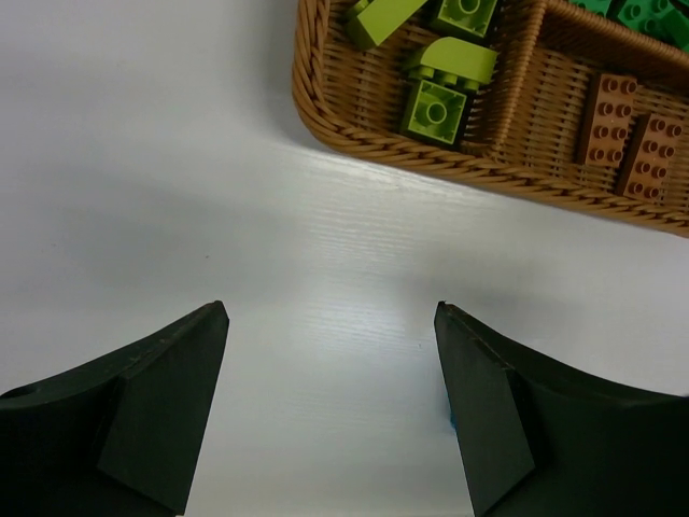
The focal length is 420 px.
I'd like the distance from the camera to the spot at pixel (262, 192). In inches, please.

11.2 in.

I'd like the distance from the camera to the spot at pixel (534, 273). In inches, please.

13.8 in.

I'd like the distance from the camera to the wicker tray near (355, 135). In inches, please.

9.0 in.

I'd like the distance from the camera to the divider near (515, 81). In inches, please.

9.4 in.

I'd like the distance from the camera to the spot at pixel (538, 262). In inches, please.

13.7 in.

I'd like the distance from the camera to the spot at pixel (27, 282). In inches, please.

10.5 in.

